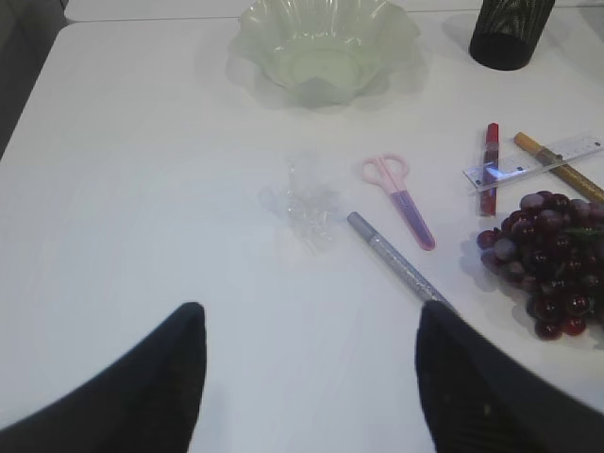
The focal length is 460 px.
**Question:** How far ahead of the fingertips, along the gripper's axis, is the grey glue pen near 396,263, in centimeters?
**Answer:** 25.8 cm

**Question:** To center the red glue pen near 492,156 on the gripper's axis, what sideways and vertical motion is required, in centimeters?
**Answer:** 19.3 cm right and 4.8 cm down

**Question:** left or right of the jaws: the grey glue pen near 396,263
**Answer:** right

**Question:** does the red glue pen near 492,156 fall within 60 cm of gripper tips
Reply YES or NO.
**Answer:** YES

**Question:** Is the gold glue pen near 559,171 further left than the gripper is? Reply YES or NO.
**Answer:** NO

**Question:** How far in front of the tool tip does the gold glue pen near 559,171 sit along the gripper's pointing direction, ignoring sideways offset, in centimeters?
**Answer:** 36.1 cm

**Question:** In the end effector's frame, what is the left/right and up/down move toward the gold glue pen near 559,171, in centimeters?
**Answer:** 25.7 cm right and 6.0 cm down

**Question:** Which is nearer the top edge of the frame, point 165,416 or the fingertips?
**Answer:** the fingertips

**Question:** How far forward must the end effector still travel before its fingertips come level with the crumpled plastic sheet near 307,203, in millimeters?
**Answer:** 328 mm

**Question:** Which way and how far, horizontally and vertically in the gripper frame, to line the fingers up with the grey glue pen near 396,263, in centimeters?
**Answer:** 7.8 cm right and 11.4 cm down

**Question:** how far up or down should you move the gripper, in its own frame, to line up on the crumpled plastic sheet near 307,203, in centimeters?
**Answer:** 8.4 cm down

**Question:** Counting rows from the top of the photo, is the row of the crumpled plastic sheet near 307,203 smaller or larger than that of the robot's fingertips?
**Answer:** smaller

